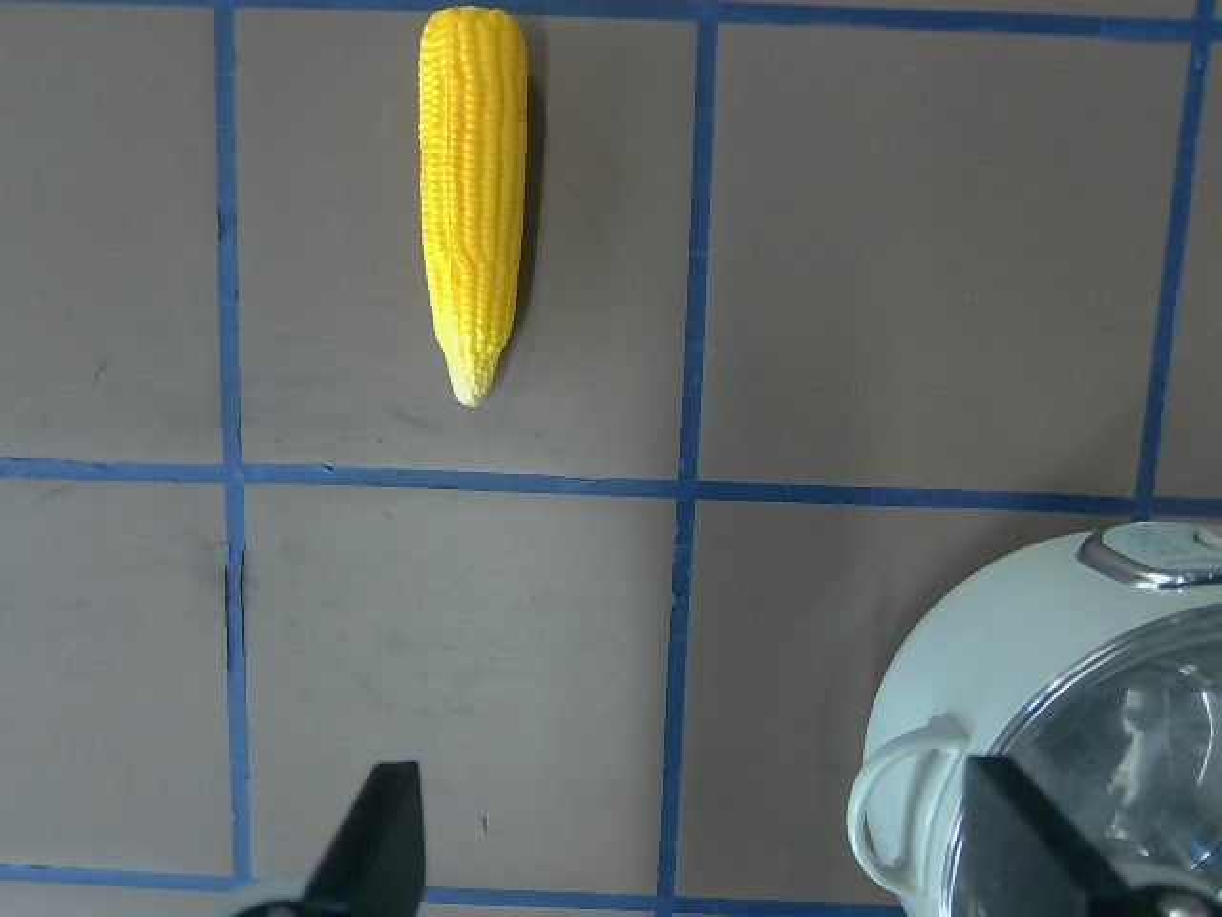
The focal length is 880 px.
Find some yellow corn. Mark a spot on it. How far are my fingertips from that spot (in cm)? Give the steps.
Where the fingertips would meet: pixel (684, 778), depth ≈ 16.0 cm
Yellow corn: pixel (472, 48), depth ≈ 40.0 cm
Ahead = object depth - fingertip depth = 40.0 - 16.0 = 24.0 cm
Right of the fingertips ≈ -7.8 cm
Down from the fingertips ≈ -24.3 cm
Distance = sqrt(ahead^2 + right^2 + down^2) = sqrt(24.0^2 + (-7.8)^2 + (-24.3)^2) = 35.0 cm
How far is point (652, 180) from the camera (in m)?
0.443
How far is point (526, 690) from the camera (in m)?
0.479
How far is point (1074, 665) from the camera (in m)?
0.335
